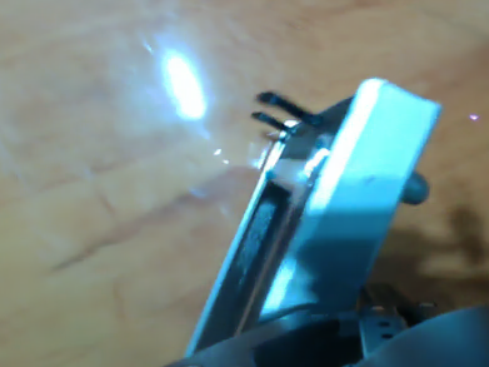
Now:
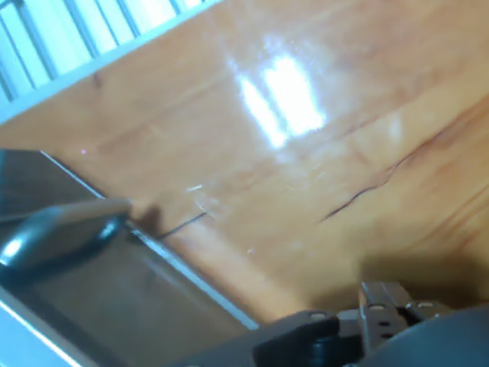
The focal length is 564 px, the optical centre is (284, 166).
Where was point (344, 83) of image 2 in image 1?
[94, 114]
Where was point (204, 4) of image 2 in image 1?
out of view
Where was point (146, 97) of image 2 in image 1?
out of view
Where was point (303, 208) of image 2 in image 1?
[24, 255]
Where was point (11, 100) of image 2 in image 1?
out of view
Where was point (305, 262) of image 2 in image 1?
[19, 320]
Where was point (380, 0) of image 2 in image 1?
[149, 24]
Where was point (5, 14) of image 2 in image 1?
out of view
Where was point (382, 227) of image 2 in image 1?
[117, 287]
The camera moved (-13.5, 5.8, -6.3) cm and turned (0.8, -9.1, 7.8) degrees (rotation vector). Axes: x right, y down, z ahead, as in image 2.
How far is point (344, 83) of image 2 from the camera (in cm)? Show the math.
In image 1: (94, 114)
Lens distortion: small
Corrected for the turn = (94, 114) rotated by (-0.8, 9.1, -7.8) degrees = (185, 143)
Parallax in x = 185 − 344 = -159 px
Pixels from centre = 185 − 284 = -99 px
Depth = (focal length × move right − pixels from centre × move ahead) ÷ parallax = (564 × (-13.5) − (-99) × (-6.3)) ÷ (-159) = (-7614 − 623.7) ÷ (-159) = -8237.7 ÷ (-159) = 51.8 cm
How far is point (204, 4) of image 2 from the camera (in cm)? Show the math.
In image 1: out of view, so can't triangulate
Estimated depth ≈ 52.8 cm
